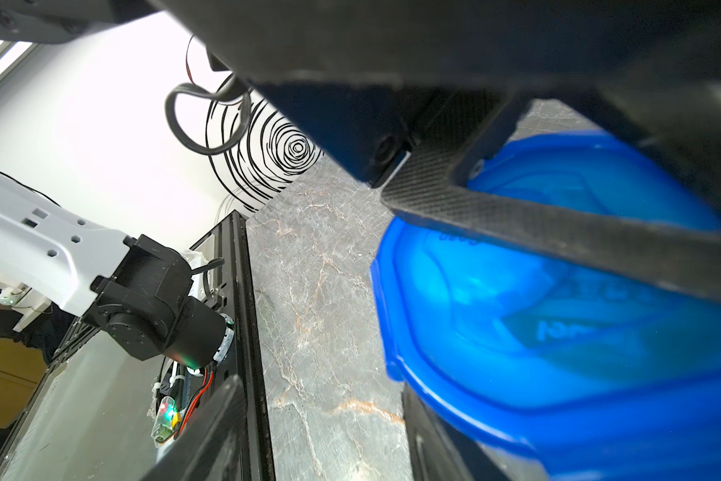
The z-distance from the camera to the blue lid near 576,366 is 59 mm.
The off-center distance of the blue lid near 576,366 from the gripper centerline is 53 mm to the right.
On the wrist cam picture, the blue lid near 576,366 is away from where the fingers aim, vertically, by 37 mm up.
